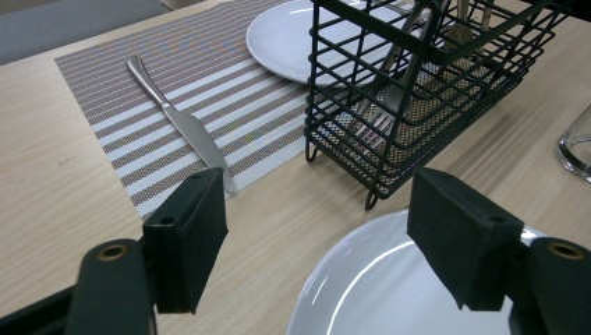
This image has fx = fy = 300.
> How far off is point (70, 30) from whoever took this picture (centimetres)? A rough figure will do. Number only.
174
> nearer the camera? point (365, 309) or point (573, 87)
point (365, 309)
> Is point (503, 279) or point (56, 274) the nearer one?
point (503, 279)
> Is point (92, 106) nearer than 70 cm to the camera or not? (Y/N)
Y
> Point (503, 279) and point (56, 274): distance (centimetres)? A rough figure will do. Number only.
24
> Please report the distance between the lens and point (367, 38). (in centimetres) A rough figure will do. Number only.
37
